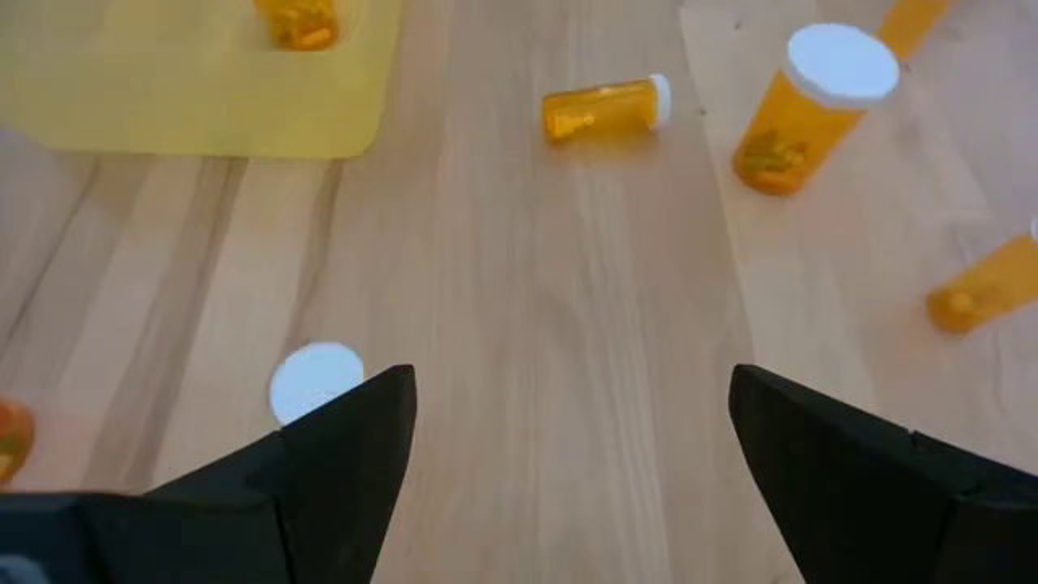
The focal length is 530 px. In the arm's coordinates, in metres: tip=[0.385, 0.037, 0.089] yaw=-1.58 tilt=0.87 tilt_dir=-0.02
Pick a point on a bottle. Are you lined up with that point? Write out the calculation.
Bottle: at (834, 80)
Spot straight below the gripper: (546, 474)
Offset right in the image ≈ 0.113 m
Offset up in the image ≈ 0.139 m
Image right, in the arm's axes = (cos(yaw), sin(yaw)) = (cos(-1.58), sin(-1.58)) = (-0.009, -1.000)
Image up, in the arm's axes = (-sin(yaw), cos(yaw)) = (1.000, -0.009)
Move = offset right × image right + offset up × image up = 0.113 × (-0.009, -1.000) + 0.139 × (1.000, -0.009) = (0.138, -0.114) m
Goal = tip + move = (0.385, 0.037) + (0.138, -0.114) = (0.523, -0.077) m
Distance to move = √(0.138² + (-0.114)²) = 0.179 m
Lined up (within 0.02 m)? 0.179 ≥ 0.02, so no
